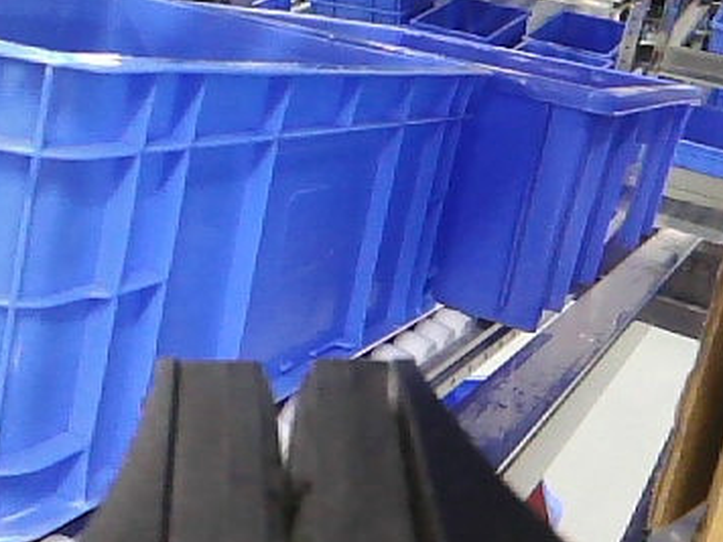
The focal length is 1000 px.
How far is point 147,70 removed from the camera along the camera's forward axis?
30.3cm

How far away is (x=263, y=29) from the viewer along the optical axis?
2.218 feet

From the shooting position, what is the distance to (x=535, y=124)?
0.65 meters

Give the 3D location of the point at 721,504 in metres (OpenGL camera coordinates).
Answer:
(0.111, -0.071, -0.332)

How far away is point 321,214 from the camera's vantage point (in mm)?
475

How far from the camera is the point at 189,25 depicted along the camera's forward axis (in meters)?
0.70

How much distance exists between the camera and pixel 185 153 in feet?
1.13

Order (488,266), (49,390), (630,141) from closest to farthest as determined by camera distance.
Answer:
(49,390)
(488,266)
(630,141)

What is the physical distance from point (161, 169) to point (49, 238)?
50 mm

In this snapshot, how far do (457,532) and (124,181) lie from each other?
258mm

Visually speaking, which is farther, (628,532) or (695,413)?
(628,532)

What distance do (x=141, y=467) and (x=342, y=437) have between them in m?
0.02

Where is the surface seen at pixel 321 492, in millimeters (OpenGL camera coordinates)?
(-4, -19, -91)

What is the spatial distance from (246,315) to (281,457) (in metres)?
0.33

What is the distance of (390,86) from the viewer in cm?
49.0

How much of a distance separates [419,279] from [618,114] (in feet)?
0.55

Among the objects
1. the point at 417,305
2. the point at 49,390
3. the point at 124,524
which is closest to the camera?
the point at 124,524

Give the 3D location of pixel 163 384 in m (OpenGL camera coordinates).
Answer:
(-0.021, -0.012, -0.107)

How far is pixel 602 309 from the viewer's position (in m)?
0.70

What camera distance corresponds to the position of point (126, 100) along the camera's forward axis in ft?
1.01

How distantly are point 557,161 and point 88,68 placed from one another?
425 millimetres

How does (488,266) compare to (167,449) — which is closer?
(167,449)

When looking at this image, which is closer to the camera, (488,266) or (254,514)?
(254,514)
